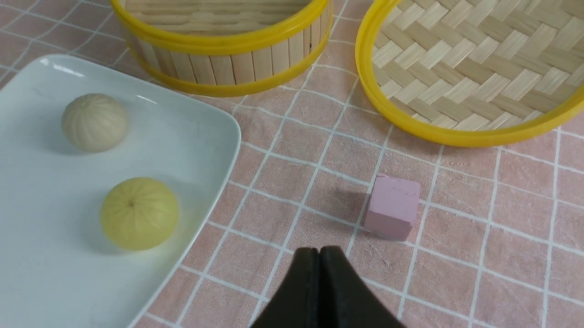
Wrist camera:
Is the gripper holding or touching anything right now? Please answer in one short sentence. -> No, the gripper doesn't appear to be holding or touching anything.
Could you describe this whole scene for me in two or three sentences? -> A pale tray or plate holding two rounded objects, one beige and one yellow-green, sits on the left of a pinkish-brown surface crossed by pale lines. At the top are two woven items with yellow rims, and a small pinkish-purple block lies on the surface below them. A dark gripper reaches in from the bottom edge.
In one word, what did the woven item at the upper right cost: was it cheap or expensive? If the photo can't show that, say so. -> Unknown
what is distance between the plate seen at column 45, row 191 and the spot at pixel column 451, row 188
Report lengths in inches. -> About 13.4 inches
